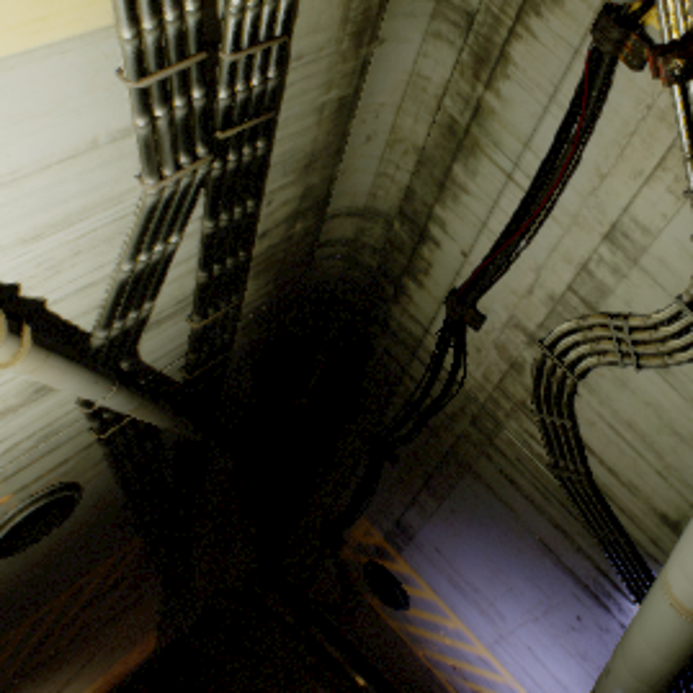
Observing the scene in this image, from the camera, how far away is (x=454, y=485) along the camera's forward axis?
8.89m

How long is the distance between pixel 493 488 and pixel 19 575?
449 centimetres

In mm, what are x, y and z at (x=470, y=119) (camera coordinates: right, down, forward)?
(912, -1645, 5793)

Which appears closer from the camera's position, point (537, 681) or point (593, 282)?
point (593, 282)

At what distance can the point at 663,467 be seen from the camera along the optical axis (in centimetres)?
622

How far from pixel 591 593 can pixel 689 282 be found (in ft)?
13.5

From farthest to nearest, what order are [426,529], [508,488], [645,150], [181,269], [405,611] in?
[405,611] → [426,529] → [508,488] → [181,269] → [645,150]

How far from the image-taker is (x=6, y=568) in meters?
8.35

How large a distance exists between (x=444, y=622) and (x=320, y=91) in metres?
7.78

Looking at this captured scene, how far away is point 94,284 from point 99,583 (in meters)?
6.31

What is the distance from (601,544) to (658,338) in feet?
8.61

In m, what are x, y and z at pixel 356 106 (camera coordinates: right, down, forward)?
(0.11, -1.76, 6.03)

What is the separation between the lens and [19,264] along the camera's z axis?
492 cm

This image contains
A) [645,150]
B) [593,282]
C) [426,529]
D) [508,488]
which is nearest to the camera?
[645,150]

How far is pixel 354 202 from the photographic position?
712 centimetres

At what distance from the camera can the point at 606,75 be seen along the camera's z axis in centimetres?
464

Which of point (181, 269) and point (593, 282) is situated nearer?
point (593, 282)

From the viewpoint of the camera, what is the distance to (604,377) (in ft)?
20.3

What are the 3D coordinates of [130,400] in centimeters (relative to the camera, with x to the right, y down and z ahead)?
(-149, 36, 660)

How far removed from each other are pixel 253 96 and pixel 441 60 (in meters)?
1.51

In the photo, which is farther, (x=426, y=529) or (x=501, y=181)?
(x=426, y=529)

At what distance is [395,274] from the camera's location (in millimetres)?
7578

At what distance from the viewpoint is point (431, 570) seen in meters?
10.5
